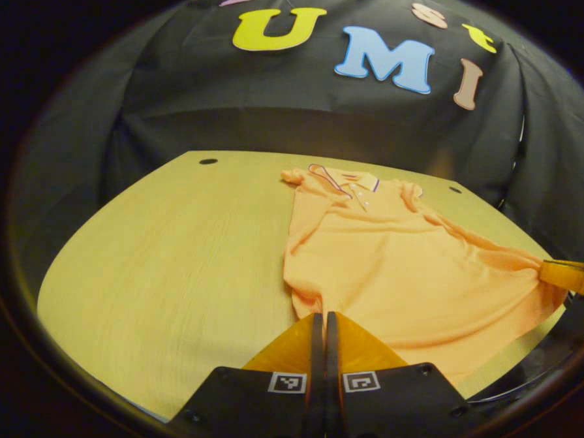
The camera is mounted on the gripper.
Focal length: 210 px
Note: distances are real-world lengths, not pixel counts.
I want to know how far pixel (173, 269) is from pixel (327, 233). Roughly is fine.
about 23 centimeters
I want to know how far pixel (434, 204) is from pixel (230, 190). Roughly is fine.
about 53 centimeters
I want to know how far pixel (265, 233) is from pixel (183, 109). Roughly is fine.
about 79 centimeters
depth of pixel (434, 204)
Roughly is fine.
about 48 centimeters
